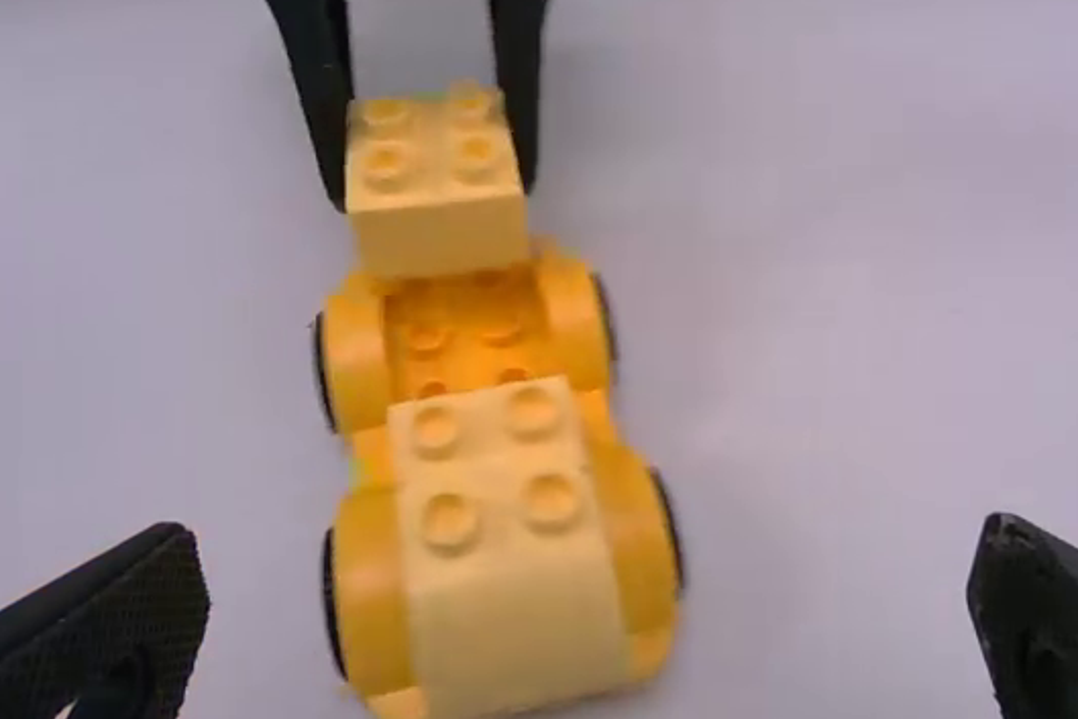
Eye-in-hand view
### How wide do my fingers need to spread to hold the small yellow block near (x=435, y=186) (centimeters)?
about 3.1 centimeters

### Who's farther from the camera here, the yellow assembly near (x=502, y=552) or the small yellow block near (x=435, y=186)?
the small yellow block

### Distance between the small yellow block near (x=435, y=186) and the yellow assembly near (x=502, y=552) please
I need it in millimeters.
about 65 millimeters

